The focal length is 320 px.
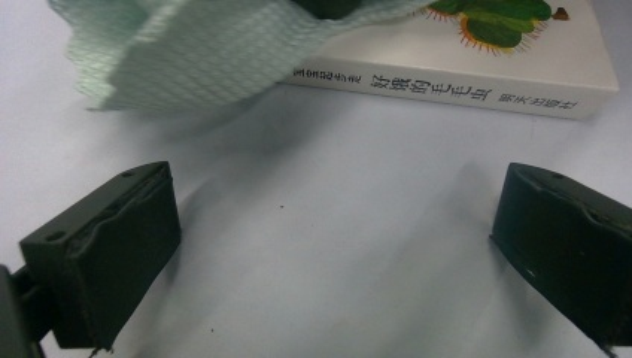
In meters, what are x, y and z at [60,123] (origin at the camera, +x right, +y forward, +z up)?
(-0.088, 0.110, 0.019)

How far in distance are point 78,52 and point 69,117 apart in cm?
3.0

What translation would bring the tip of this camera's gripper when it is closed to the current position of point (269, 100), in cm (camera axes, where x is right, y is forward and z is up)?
(-2.7, 0.4, 3.0)

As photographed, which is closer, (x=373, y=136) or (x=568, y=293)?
(x=568, y=293)

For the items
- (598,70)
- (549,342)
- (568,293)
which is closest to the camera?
(568,293)

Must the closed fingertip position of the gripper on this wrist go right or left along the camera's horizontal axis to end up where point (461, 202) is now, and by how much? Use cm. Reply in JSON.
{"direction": "right", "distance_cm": 3.6}

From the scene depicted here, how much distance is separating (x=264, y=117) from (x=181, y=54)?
0.129 feet

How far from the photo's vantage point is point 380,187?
0.103 meters

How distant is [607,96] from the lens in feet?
0.359

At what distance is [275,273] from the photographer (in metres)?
0.092

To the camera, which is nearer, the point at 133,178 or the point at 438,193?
the point at 133,178

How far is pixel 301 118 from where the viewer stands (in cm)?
11.3

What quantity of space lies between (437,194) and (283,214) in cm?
4.9

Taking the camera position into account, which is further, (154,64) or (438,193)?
(438,193)

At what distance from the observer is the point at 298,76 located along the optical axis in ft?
0.382

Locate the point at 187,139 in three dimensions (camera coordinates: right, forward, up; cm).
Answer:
(-4.4, 10.9, 1.3)

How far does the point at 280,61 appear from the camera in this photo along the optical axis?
92 mm

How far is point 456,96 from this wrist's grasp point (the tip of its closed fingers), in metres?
0.051

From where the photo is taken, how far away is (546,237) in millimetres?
69

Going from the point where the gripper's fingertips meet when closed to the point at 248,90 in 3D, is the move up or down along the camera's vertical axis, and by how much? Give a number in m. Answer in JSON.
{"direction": "up", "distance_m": 0.027}

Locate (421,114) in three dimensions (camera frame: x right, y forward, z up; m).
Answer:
(0.037, 0.115, 0.023)

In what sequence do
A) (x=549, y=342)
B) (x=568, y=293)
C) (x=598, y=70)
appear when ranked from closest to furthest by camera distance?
(x=568, y=293), (x=549, y=342), (x=598, y=70)

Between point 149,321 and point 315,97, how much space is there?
0.086 meters

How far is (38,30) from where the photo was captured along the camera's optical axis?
0.414 feet

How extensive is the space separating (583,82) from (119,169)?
0.157 m

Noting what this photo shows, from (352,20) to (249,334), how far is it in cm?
9.8

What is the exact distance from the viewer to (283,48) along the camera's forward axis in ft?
0.296
